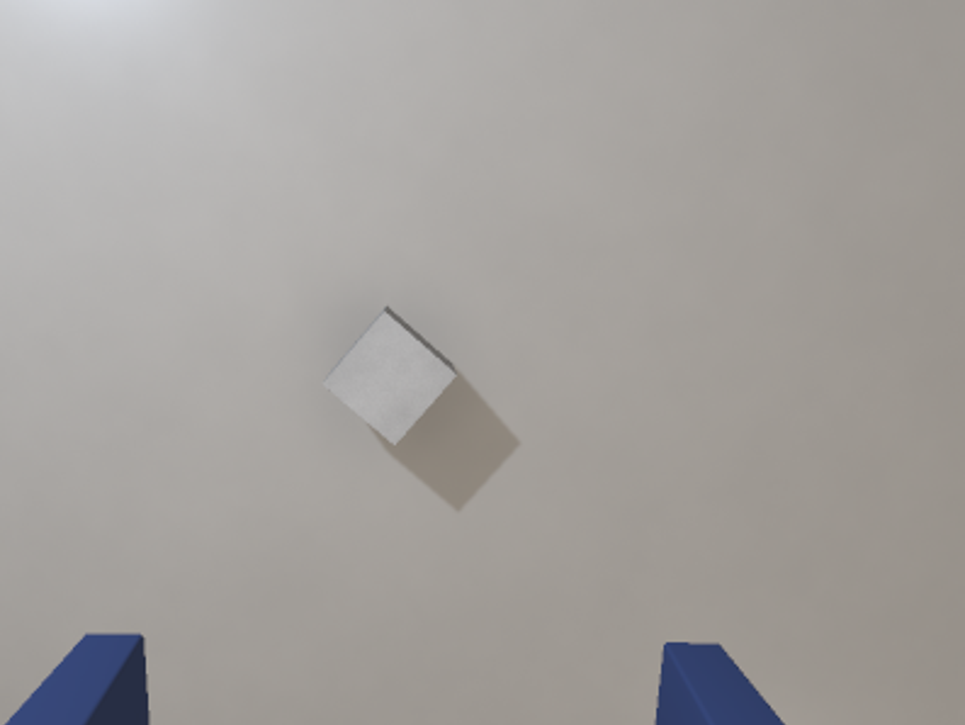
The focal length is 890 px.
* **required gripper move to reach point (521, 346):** 57 millimetres right / 5 millimetres up / 330 millimetres forward
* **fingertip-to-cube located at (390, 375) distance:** 284 millimetres
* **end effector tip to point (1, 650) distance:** 423 millimetres
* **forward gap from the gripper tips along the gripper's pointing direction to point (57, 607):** 321 millimetres
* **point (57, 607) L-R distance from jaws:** 194 millimetres left
